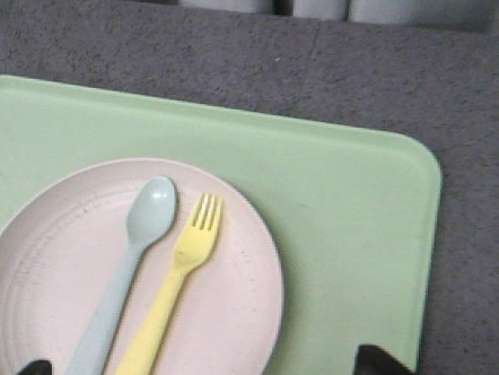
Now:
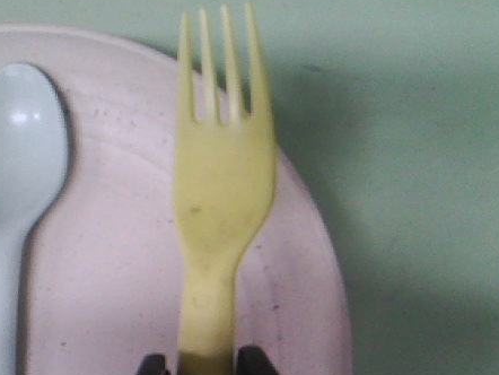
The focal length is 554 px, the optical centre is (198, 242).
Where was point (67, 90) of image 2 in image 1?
[180, 192]
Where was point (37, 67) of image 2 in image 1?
[170, 178]
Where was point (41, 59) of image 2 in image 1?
[172, 175]
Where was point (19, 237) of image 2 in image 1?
[140, 250]
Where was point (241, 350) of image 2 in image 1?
on the gripper
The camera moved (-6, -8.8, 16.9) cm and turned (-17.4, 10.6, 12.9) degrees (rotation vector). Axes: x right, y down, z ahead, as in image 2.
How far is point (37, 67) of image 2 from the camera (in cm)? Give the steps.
Same point in image 1: (170, 178)
Lens distortion: small
With the camera's turn undone = (170, 178) rotated by (17.4, -10.6, -12.9) degrees = (22, 13)
Parallax in y = 13 - 67 = -54 px
Pixels from centre = 13 - 242 = -229 px
Depth = (focal length * move down - pixels from centre * move ahead) / parallax = (554 * (-8.8) - (-229) * 16.9) / (-54) = (-4875.2 - (-3870.1)) / (-54) = -1005.1 / (-54) = 18.6 cm
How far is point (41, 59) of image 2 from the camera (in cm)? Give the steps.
Same point in image 1: (172, 175)
Lens distortion: small
With the camera's turn undone = (172, 175) rotated by (17.4, -10.6, -12.9) degrees = (23, 9)
Parallax in y = 9 - 59 = -50 px
Pixels from centre = 9 - 242 = -233 px
Depth = (focal length * move down - pixels from centre * move ahead) / parallax = (554 * (-8.8) - (-233) * 16.9) / (-50) = (-4875.2 - (-3937.7)) / (-50) = -937.5 / (-50) = 18.8 cm
